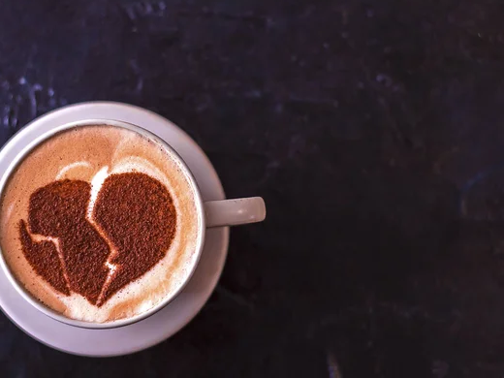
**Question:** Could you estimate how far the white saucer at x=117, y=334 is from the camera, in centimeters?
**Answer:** about 38.7 cm

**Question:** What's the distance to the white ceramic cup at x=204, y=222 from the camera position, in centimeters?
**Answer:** about 35.5 cm

